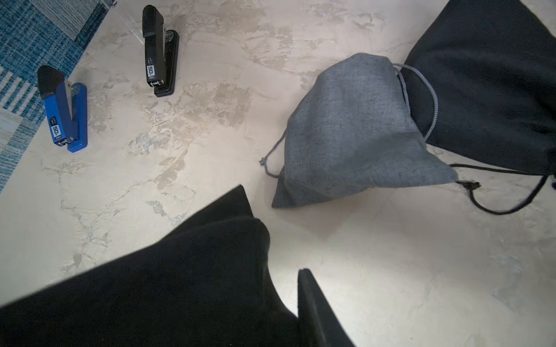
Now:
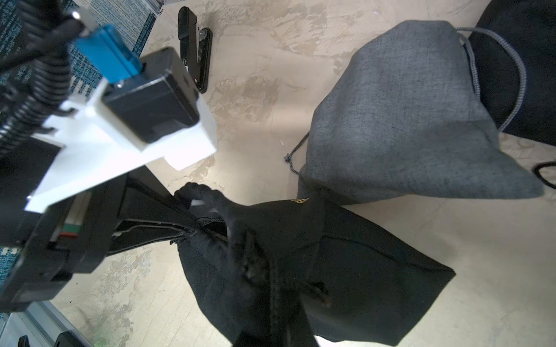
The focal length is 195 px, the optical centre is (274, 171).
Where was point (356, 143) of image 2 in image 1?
[328, 147]
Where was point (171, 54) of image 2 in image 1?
moved
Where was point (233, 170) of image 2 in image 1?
[206, 174]
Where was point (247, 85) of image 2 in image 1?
[219, 91]
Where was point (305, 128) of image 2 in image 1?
[277, 135]
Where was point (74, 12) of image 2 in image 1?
moved
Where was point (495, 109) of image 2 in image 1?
[419, 125]
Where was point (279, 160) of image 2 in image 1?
[254, 164]
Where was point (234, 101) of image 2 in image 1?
[205, 106]
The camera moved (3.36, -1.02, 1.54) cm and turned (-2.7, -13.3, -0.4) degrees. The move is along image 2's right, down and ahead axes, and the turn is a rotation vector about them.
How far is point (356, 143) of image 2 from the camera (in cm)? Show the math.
Match in image 1: (328, 147)
Lens distortion: small
Without the rotation = (328, 147) rotated by (2.7, 13.3, 0.4) degrees = (382, 135)
Disparity in x = 382 - 356 = 26 px
Pixels from centre = 382 - 274 = 108 px
Depth = (focal length * move right - pixels from centre * move ahead) / disparity = (195 * 3.36 - 108 * 1.54) / 26 = (655.2 - 166.32) / 26 = 488.88 / 26 = 18.8 cm
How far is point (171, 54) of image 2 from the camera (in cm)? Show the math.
Match in image 1: it moved, so can't triangulate
Depth by eye ≈ 8.3 cm
